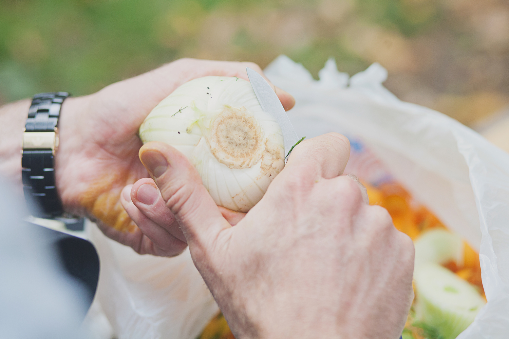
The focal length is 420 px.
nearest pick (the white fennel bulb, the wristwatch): The white fennel bulb.
